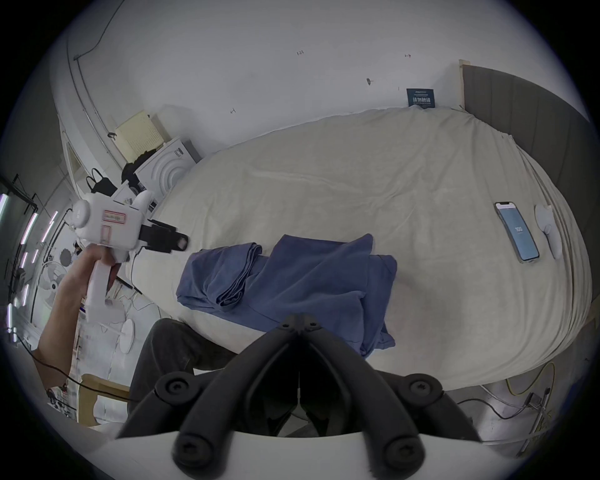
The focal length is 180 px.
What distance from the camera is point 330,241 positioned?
0.299 m

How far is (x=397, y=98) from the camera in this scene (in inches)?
28.62

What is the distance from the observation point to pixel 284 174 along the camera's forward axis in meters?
0.524

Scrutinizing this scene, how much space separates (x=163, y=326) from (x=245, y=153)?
33.94 inches

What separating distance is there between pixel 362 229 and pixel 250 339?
0.918 ft

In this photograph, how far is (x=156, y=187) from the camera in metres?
1.065

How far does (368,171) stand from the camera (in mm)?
399

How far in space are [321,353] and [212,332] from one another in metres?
0.351

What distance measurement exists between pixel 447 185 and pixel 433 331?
0.302 meters

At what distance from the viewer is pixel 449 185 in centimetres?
28.2

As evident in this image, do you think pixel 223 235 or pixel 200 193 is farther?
pixel 200 193

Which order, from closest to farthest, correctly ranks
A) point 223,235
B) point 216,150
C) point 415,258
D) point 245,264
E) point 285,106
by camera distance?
point 415,258, point 245,264, point 223,235, point 285,106, point 216,150

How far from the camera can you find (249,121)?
3.666ft

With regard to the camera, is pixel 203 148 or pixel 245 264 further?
pixel 203 148

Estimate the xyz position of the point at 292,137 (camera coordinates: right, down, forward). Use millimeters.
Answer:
(-38, -487, 753)

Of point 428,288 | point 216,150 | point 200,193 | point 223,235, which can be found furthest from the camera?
point 216,150

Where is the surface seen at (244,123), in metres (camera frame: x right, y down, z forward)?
(-0.431, -0.903, 1.136)

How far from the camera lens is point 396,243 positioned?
10.45 inches

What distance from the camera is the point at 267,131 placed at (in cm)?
115.9

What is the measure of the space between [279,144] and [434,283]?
791mm

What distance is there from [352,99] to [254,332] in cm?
122.0

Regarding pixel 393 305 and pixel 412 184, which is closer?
pixel 393 305

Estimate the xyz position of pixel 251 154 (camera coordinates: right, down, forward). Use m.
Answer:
(-0.240, -0.428, 0.796)
